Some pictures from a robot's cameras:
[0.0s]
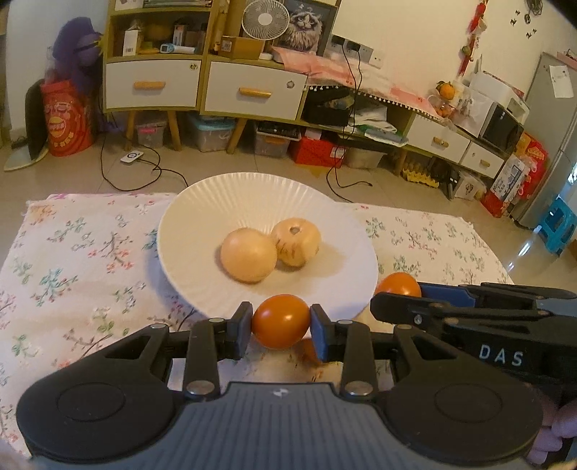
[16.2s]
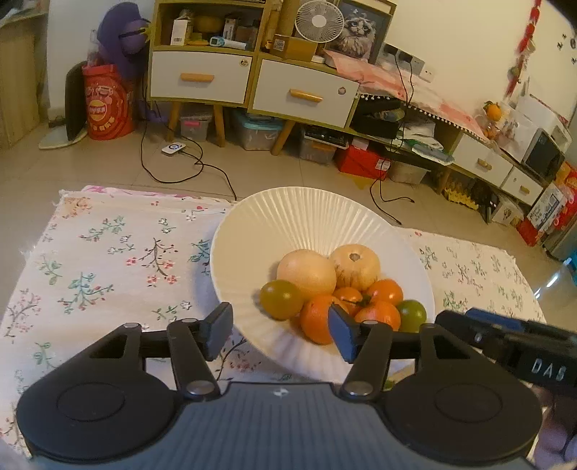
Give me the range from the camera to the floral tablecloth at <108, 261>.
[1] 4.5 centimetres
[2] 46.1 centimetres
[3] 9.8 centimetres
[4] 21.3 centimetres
4
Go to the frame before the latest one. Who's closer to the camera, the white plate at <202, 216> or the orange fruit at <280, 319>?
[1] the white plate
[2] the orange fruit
2
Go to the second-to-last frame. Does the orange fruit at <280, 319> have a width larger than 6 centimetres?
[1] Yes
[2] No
2
